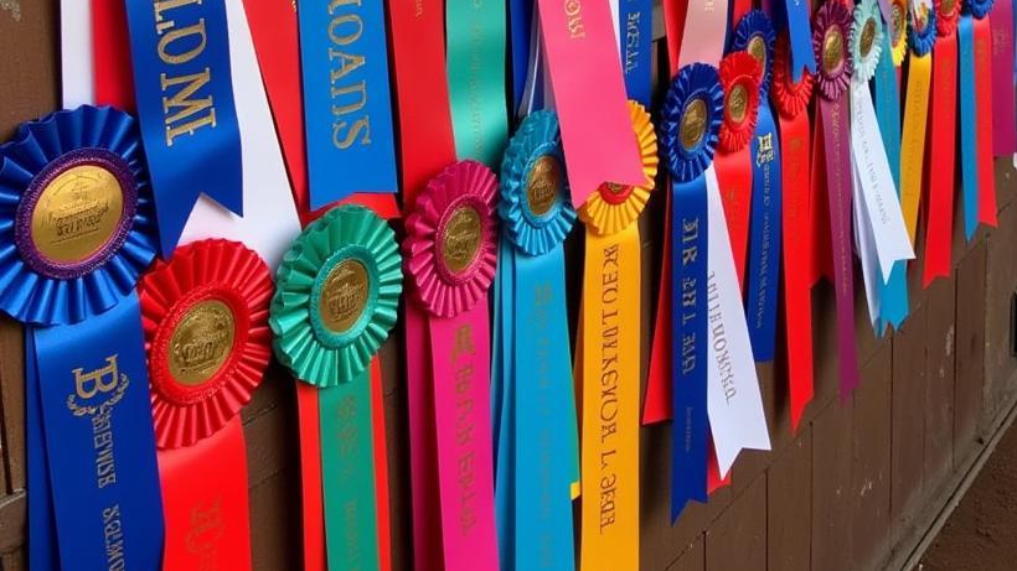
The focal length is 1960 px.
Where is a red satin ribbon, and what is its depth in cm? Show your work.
Position in the image: (798, 259)
Endpoints: (795, 117), (795, 429)
Apparent size = 429 - 117 = 312 px
Physical size ≈ 23.5 cm
Depth = focal length · physical size / apparent size = 1960 · 23.5 / 312 = 147.6 cm
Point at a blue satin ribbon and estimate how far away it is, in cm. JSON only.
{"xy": [174, 22], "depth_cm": 92.2}
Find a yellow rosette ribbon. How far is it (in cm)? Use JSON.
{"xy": [614, 370], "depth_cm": 124.1}
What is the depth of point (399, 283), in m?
1.048
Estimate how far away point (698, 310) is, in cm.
132.3
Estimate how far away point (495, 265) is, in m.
1.124
